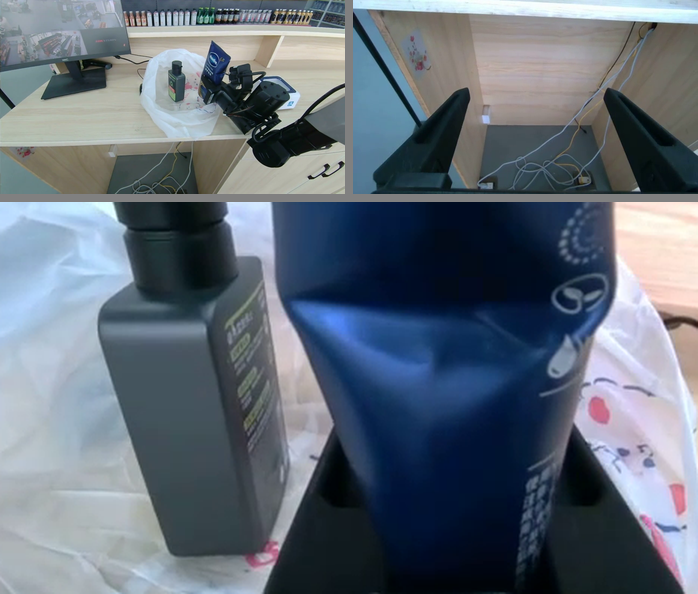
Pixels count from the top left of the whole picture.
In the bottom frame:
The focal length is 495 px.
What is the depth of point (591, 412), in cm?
18.9
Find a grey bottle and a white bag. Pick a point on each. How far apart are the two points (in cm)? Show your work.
Grey bottle: pixel (193, 410), depth ≈ 14.7 cm
White bag: pixel (20, 333), depth ≈ 19.6 cm
Offset across the image ≈ 9.5 cm
Depth offset = 19.6 − 14.7 = 4.9 cm
Total distance = √(offset across the image² + depth offset²) = √(9.5² + 4.9²) = 10.7 cm
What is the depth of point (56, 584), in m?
0.177
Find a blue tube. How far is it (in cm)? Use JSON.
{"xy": [441, 333], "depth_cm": 5.2}
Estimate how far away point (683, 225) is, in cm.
38.4
